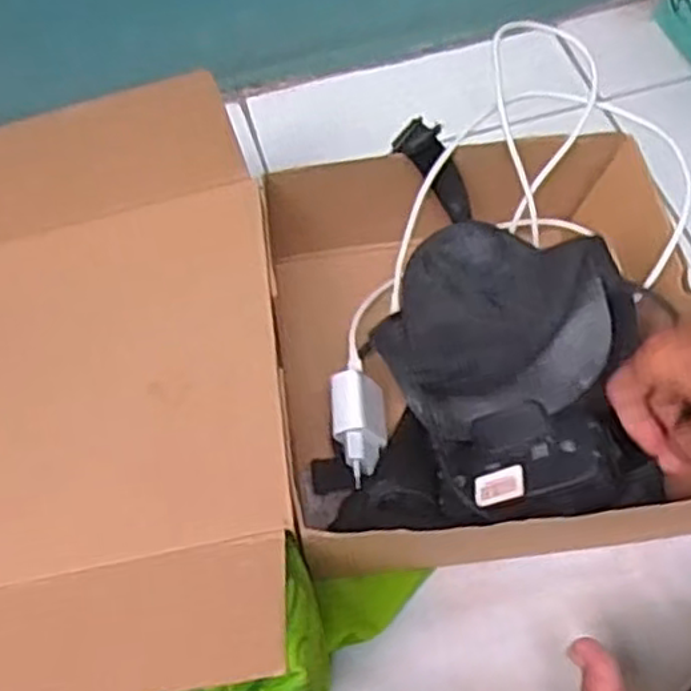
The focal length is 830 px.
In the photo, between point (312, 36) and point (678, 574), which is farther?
point (312, 36)

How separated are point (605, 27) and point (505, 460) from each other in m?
0.498

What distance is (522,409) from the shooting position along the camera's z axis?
0.503 metres

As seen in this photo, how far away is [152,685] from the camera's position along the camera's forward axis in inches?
16.28

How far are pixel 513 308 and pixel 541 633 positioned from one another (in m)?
0.200

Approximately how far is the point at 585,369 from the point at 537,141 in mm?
183

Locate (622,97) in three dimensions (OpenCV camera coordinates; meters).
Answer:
(0.247, -0.220, 0.757)

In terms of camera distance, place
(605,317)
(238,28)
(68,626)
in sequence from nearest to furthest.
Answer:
(68,626), (605,317), (238,28)

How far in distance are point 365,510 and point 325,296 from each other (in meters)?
0.216

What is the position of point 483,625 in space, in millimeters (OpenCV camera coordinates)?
(86, 173, 509)

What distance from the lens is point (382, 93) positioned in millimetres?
759

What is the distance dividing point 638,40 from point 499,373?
1.484ft

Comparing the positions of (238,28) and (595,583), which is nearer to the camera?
(595,583)

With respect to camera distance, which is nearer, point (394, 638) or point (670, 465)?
point (670, 465)

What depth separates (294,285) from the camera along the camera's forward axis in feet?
2.167

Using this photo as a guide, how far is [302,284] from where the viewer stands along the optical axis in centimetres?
66.2

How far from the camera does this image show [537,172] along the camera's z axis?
591mm

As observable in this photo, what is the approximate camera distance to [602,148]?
59.6cm

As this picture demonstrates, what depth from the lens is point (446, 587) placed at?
52.3cm

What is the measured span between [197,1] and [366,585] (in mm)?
504

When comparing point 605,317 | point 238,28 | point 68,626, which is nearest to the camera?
point 68,626

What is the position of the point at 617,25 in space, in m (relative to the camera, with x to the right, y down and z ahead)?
(0.255, -0.299, 0.800)

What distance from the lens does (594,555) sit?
0.531m
